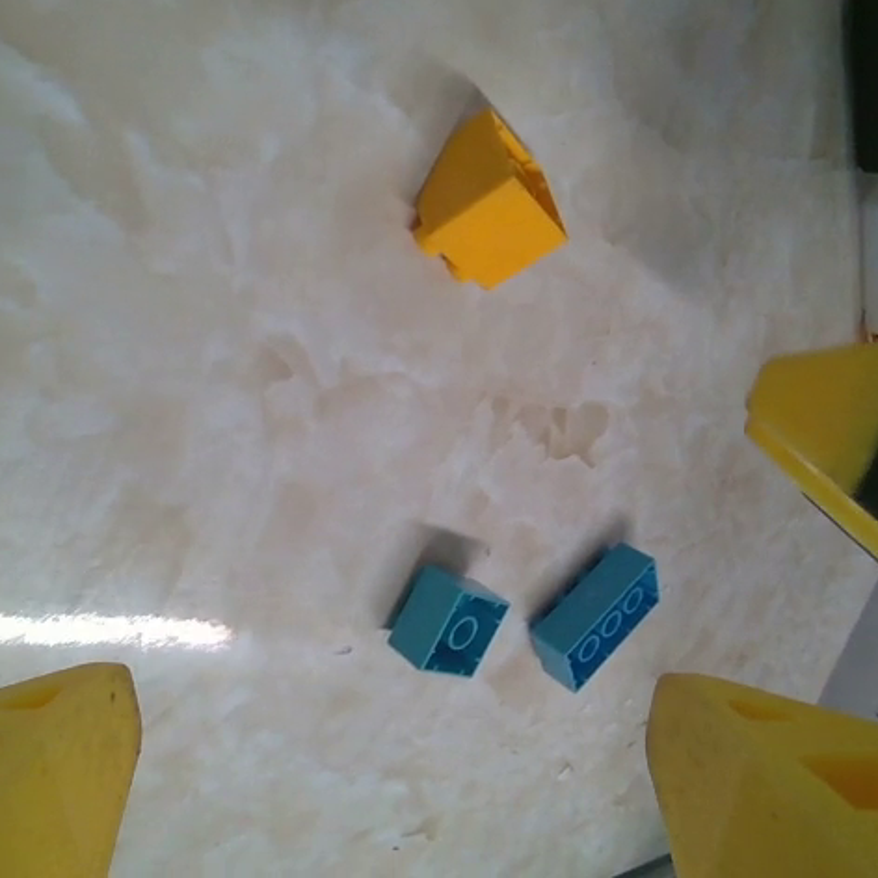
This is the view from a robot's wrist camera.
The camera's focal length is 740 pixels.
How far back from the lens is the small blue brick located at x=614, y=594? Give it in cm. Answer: Approximately 32.1 cm.
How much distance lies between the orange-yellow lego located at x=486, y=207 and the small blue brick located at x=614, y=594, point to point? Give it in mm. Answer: Around 196 mm, point to point.
